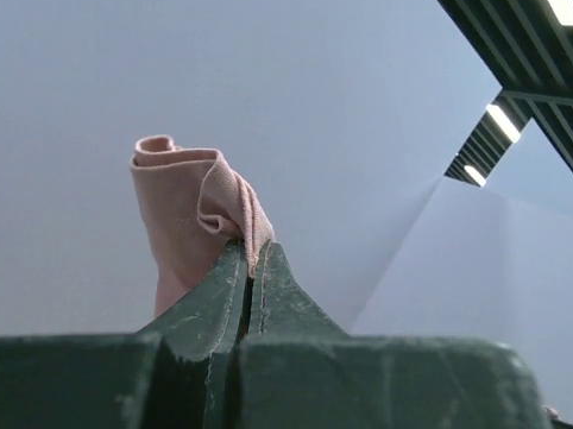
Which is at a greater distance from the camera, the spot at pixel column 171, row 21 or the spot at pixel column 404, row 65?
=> The spot at pixel column 404, row 65
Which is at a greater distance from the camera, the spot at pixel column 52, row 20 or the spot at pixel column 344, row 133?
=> The spot at pixel column 344, row 133
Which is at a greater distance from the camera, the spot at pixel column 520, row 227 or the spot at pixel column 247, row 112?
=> The spot at pixel column 520, row 227
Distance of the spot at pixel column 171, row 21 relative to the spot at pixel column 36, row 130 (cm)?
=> 28.1 cm
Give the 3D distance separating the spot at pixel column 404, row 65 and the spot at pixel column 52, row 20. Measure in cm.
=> 71.9 cm
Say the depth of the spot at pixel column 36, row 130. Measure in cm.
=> 71.5 cm
